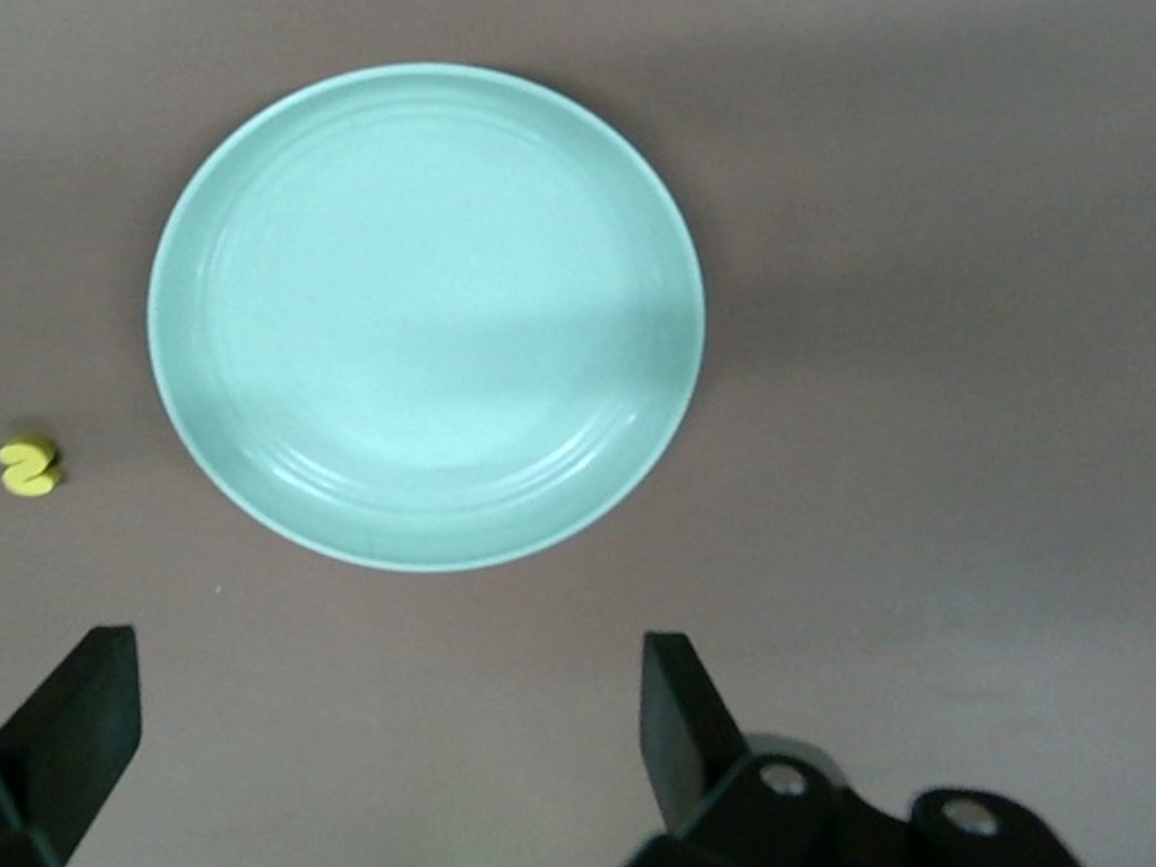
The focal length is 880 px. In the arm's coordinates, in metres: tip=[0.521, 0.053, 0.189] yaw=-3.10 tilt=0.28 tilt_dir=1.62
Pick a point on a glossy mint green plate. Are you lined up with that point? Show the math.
Glossy mint green plate: pixel (428, 284)
Where the gripper would land: (419, 305)
Error right in the picture ≈ 0.003 m
Error up in the picture ≈ 0.008 m
Picture right, in the arm's axes = (cos(yaw), sin(yaw)) = (cos(-3.10), sin(-3.10)) = (-0.999, -0.042)
Picture up, in the arm's axes = (-sin(yaw), cos(yaw)) = (0.042, -0.999)
Move = error right · picture right + error up · picture up = 0.003 · (-0.999, -0.042) + 0.008 · (0.042, -0.999) = (-0.003, -0.008) m
Goal = tip + move = (0.521, 0.053) + (-0.003, -0.008) = (0.518, 0.045) m
Length of the move = √((-0.003)² + (-0.008)²) = 0.009 m
Lined up (within 0.02 m)? 0.009 < 0.02, so yes
